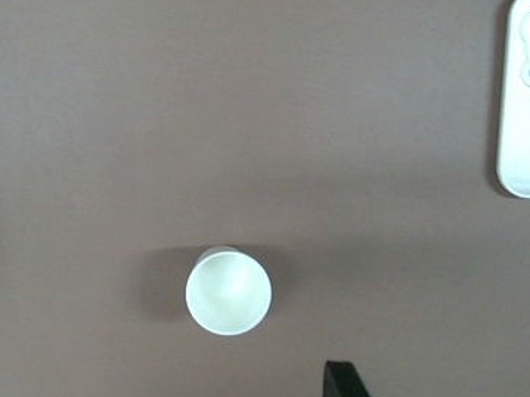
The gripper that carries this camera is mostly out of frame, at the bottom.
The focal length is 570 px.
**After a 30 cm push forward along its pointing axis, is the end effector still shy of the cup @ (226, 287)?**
yes

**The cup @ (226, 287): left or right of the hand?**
right

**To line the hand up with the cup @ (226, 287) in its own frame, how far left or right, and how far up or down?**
right by 4.3 cm, then down by 7.4 cm

